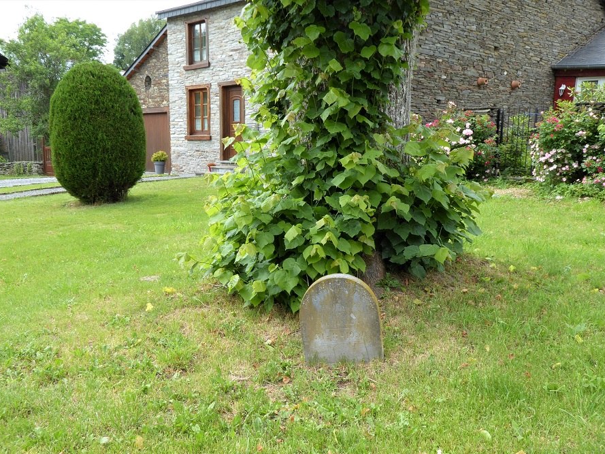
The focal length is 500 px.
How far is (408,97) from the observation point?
4305 mm

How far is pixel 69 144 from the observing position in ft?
29.1

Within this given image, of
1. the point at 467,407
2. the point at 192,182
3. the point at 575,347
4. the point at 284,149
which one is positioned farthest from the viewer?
the point at 192,182

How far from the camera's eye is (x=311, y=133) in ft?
12.5

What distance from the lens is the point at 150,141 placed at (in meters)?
19.7

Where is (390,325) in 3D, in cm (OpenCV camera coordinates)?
(62, 68, 351)

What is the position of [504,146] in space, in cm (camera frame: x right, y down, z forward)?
(423, -169, 1053)

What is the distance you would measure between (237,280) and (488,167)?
8165 millimetres

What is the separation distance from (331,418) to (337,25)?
2.66 meters

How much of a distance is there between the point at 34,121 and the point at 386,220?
64.5 ft

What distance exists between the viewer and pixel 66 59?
19213mm

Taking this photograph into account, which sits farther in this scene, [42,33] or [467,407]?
[42,33]

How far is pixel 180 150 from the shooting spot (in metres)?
17.7

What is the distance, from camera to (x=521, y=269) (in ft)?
15.1

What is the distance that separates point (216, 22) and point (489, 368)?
15.1 meters

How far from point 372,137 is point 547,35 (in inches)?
625

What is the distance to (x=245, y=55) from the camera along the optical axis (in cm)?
1510

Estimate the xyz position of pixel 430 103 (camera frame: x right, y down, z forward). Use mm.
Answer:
(3381, -3255, 13307)

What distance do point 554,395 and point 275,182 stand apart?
91.9 inches

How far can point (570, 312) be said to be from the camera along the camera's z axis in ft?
11.8

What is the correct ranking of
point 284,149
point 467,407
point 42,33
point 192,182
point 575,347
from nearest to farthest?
point 467,407
point 575,347
point 284,149
point 192,182
point 42,33

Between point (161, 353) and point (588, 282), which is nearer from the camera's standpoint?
point (161, 353)

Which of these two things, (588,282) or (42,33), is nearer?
(588,282)
